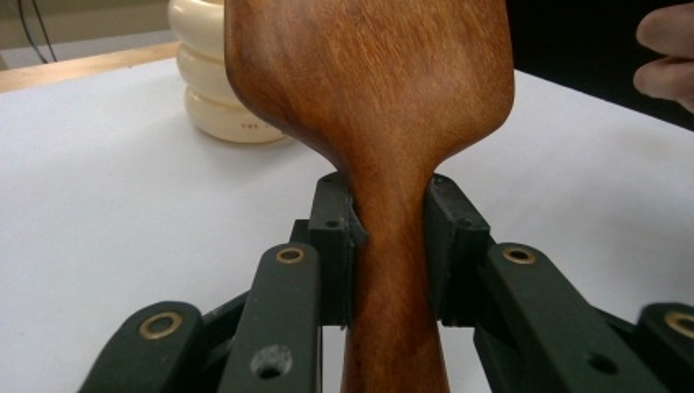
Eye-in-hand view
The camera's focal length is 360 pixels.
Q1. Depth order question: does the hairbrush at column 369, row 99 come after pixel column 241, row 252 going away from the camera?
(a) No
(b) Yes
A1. (a)

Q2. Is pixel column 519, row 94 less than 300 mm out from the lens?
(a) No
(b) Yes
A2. (a)

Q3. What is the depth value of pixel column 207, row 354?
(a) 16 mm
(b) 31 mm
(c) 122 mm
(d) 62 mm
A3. (d)

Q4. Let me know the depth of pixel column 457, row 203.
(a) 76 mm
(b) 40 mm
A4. (a)

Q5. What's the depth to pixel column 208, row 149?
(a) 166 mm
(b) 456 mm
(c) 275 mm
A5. (c)

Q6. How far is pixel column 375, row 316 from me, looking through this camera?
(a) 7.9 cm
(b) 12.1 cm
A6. (a)

